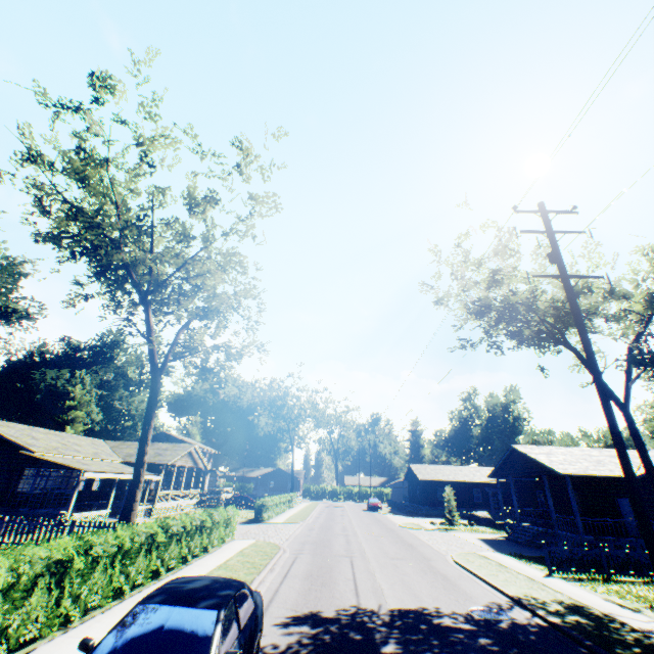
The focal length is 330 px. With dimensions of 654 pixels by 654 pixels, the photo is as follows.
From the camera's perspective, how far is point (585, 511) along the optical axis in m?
25.7

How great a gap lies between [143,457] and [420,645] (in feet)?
49.7

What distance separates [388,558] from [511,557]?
23.0ft

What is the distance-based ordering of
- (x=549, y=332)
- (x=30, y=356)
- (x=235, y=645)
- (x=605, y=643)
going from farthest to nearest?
(x=30, y=356) → (x=549, y=332) → (x=605, y=643) → (x=235, y=645)

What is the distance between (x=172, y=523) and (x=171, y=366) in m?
67.4

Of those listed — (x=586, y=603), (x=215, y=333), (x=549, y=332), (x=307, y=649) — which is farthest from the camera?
(x=215, y=333)

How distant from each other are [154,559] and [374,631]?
749 cm

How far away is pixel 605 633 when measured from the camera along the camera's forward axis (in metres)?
8.48

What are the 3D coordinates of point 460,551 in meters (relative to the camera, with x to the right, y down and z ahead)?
(7.70, 12.96, 18.89)

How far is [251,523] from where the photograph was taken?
27875mm

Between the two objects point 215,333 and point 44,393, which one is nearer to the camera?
point 215,333

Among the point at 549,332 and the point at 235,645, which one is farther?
the point at 549,332

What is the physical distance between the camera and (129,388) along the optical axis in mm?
66625

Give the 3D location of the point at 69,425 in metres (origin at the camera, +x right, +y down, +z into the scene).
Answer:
(-38.27, 14.68, 48.69)

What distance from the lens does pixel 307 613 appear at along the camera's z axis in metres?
9.18

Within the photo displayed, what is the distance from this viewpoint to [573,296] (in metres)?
9.41

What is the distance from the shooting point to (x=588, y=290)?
18.2 m

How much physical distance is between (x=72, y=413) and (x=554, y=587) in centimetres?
5958

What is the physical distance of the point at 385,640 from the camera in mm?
7785

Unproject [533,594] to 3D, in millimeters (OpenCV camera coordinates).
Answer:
(7263, 9379, 11477)

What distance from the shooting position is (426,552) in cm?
1862

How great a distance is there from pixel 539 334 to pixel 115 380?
7484 centimetres

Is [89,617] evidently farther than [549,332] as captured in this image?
No
